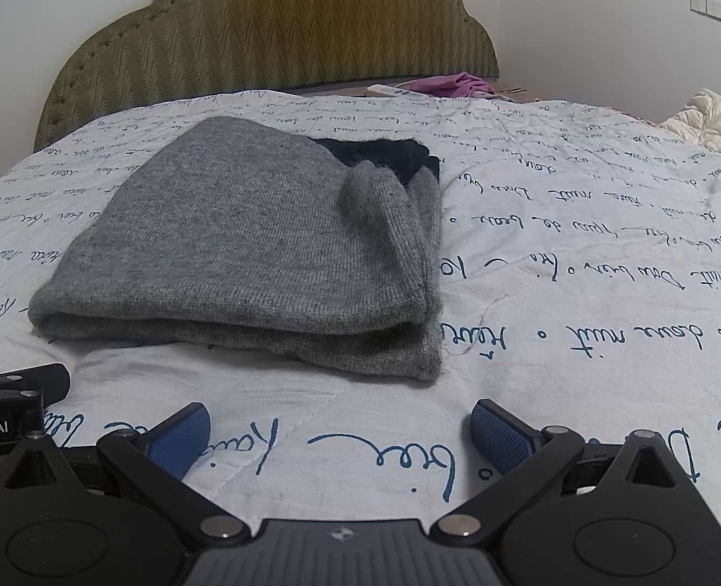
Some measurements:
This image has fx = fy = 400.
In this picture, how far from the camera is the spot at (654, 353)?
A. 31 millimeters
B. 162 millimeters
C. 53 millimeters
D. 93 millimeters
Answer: B. 162 millimeters
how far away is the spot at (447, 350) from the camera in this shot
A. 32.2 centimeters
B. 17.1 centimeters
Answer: B. 17.1 centimeters
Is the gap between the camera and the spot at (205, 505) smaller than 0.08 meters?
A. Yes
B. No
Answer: A. Yes
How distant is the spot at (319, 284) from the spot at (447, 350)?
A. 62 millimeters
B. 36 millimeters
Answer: A. 62 millimeters
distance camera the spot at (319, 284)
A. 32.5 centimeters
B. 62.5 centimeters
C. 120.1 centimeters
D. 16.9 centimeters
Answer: D. 16.9 centimeters
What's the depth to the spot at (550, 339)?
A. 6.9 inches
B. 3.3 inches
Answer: A. 6.9 inches
